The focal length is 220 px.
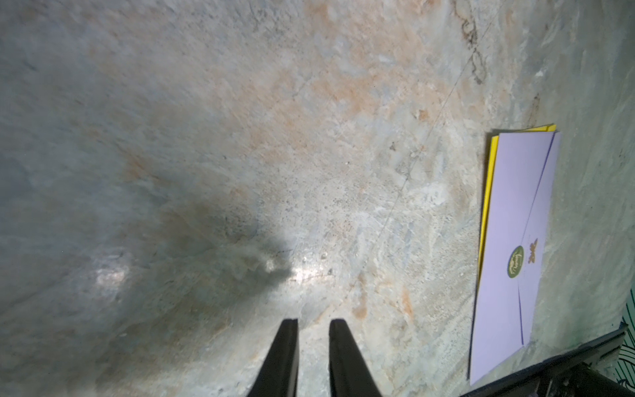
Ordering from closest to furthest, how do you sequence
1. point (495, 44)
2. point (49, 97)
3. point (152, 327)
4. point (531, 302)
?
point (49, 97)
point (152, 327)
point (495, 44)
point (531, 302)

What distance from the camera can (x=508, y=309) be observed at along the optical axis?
0.230 metres

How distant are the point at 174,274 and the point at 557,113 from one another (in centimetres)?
33.3

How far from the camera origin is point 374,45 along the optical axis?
0.390 ft

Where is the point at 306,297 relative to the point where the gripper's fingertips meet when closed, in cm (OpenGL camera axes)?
(-0.4, 0.0, -3.0)

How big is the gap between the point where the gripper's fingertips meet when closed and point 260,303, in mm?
34

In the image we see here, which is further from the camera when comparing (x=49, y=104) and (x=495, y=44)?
(x=495, y=44)

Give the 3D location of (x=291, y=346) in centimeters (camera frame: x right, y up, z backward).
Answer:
(-0.8, -4.7, -7.8)

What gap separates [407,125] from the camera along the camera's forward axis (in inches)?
5.40

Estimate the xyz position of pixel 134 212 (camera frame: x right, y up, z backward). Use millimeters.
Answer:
(-70, -4, -87)

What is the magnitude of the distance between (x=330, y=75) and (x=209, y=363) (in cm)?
14.6

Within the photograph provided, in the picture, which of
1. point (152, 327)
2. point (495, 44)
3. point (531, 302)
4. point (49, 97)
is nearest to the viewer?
point (49, 97)

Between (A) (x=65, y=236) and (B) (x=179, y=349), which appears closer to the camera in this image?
(A) (x=65, y=236)

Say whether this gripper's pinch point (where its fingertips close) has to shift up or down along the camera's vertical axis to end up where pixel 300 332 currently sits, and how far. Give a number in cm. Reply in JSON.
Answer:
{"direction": "down", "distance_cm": 2.0}

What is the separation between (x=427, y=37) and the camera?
0.133 meters

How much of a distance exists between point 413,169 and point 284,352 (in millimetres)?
124

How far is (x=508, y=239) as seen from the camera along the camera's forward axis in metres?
0.209

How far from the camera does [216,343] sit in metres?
0.109

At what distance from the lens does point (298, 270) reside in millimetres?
121

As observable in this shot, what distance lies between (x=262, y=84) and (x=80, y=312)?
4.40 inches

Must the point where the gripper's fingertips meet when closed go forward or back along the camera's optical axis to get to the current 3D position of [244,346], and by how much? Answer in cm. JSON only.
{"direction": "forward", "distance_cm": 2.0}

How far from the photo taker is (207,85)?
0.090 meters

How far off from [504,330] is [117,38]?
0.358 metres

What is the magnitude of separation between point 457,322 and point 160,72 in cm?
26.1

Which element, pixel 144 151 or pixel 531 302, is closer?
pixel 144 151

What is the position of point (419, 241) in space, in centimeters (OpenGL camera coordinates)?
(7.6, -2.6, -15.8)

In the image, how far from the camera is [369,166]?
13.0 cm
